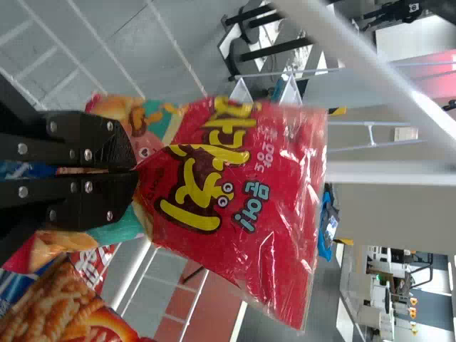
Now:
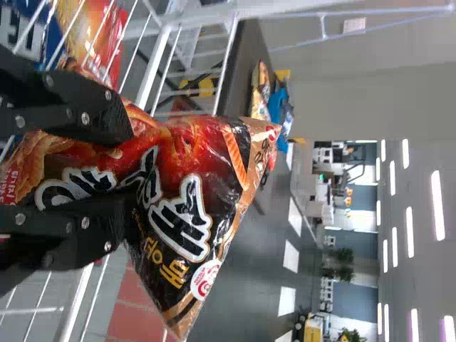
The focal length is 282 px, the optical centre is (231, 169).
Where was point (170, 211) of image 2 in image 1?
moved
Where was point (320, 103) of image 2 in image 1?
[370, 206]
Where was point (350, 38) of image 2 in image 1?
[403, 146]
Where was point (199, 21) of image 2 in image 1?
hidden
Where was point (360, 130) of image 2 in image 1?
[419, 239]
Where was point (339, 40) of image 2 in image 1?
[391, 148]
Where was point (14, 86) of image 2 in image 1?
on the gripper
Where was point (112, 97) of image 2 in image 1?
moved
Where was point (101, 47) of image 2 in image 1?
hidden
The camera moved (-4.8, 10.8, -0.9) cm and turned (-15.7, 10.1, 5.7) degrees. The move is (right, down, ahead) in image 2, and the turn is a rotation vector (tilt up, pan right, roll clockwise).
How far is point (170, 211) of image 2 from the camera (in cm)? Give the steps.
Match in image 1: it moved, so can't triangulate
Depth by eye ≈ 13.8 cm
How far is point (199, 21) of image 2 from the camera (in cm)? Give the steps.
Match in image 1: hidden, so can't triangulate
Depth by eye ≈ 34.2 cm
